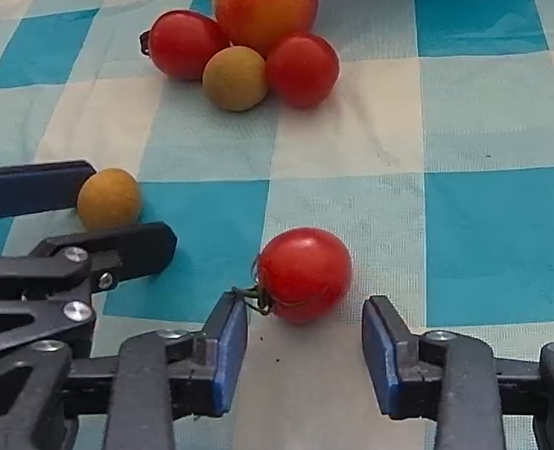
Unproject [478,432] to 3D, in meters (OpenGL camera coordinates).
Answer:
(0.026, -0.028, -0.068)

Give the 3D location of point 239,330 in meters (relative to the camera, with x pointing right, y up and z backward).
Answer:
(-0.008, -0.024, -0.126)

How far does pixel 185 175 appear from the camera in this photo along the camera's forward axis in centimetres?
22.2

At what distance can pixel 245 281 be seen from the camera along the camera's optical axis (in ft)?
0.64

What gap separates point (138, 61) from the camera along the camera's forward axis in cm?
26.1

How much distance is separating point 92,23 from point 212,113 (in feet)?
0.36

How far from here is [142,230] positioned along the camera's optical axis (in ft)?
0.61

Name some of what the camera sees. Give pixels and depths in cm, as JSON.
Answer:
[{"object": "red tomato", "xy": [305, 276], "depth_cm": 14.5}]

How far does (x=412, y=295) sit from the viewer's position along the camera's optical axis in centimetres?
17.7

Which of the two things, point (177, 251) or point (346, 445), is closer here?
point (346, 445)

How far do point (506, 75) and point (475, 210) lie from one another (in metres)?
0.07

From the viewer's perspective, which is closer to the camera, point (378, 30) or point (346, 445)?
point (346, 445)

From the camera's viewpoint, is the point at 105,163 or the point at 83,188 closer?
the point at 83,188

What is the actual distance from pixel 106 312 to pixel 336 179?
0.319 feet

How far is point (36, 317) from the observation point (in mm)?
128

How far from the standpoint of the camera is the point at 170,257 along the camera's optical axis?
196mm

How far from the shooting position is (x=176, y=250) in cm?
20.6

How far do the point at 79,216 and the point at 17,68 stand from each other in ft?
0.39
